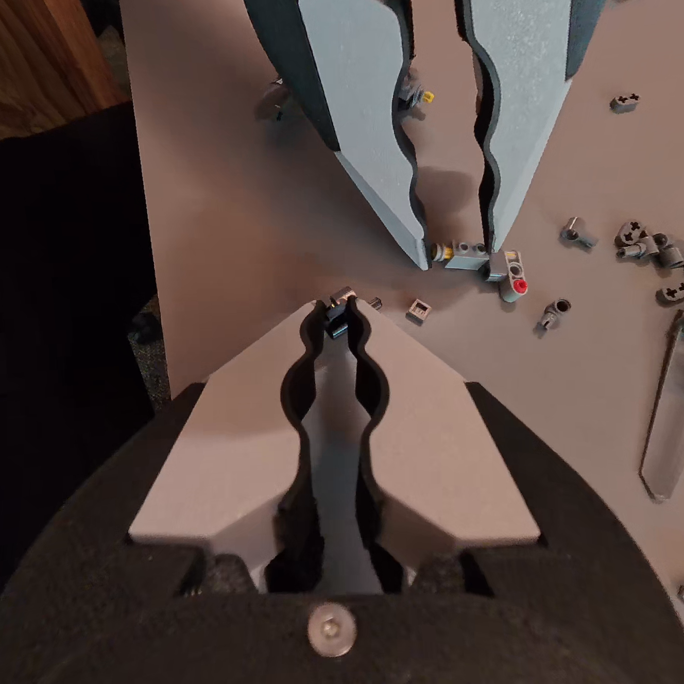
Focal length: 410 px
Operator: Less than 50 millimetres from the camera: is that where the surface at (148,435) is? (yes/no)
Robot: no
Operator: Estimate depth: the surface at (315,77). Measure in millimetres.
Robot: That's 122 millimetres.
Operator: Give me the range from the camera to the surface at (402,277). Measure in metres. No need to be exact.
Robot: Somewhere near 0.18 metres.
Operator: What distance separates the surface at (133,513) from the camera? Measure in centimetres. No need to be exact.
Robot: It's 7 centimetres away.
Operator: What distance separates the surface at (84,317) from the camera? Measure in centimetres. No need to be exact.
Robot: 36 centimetres, roughly.
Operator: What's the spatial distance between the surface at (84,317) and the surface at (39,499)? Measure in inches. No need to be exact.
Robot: It comes to 6 inches.
